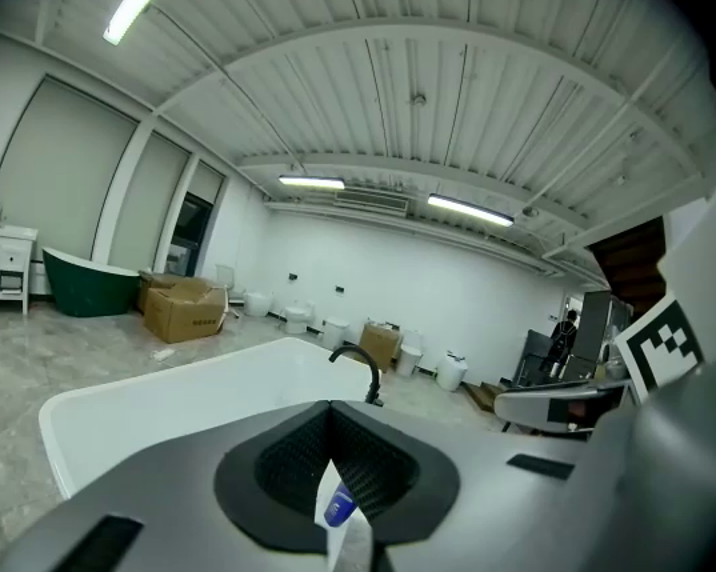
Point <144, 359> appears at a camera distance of 1.071 meters.
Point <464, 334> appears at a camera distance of 3.627 meters.
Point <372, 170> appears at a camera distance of 2.580 meters.
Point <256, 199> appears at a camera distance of 4.087 meters.
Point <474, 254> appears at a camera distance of 3.768 meters.
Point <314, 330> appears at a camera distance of 4.122 meters.
